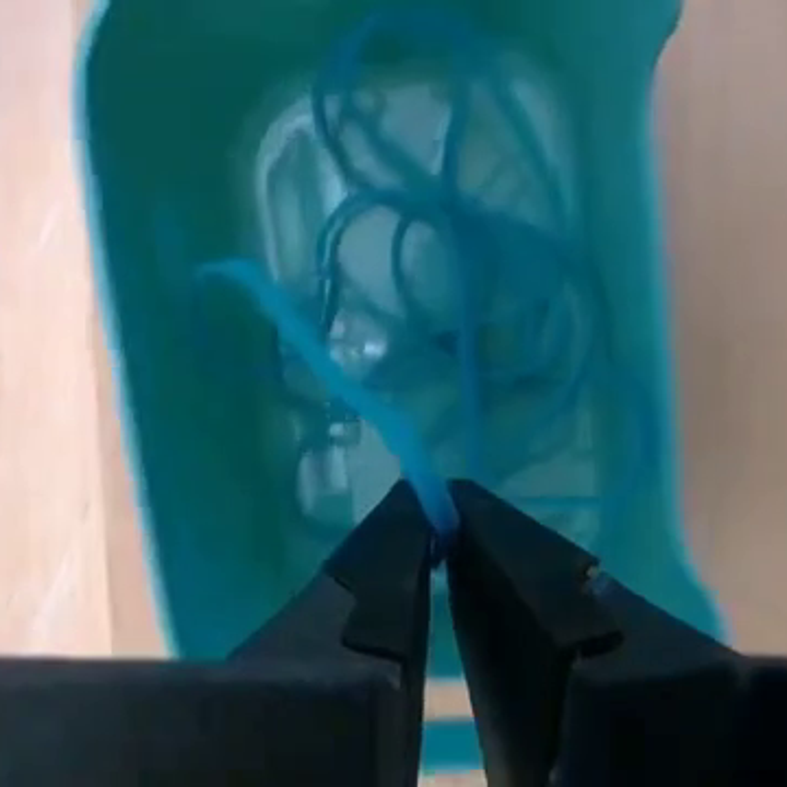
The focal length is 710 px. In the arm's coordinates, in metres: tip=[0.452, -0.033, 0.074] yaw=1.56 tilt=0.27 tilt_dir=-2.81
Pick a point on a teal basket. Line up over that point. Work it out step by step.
Teal basket: pixel (193, 62)
Where the gripper would land: (437, 450)
Offset right in the picture ≈ -0.049 m
Offset up in the picture ≈ 0.083 m
Picture right, in the arm's axes = (cos(yaw), sin(yaw)) = (cos(1.56), sin(1.56)) = (0.011, 1.000)
Picture up, in the arm's axes = (-sin(yaw), cos(yaw)) = (-1.000, 0.011)
Move = offset right × picture right + offset up × picture up = -0.049 × (0.011, 1.000) + 0.083 × (-1.000, 0.011) = (-0.084, -0.048) m
New position = tip + move = (0.452, -0.033) + (-0.084, -0.048) = (0.368, -0.081) m
Length of the move = √((-0.084)² + (-0.048)²) = 0.097 m
Lined up before the move (within 0.02 m)? 0.097 ≥ 0.02, so no
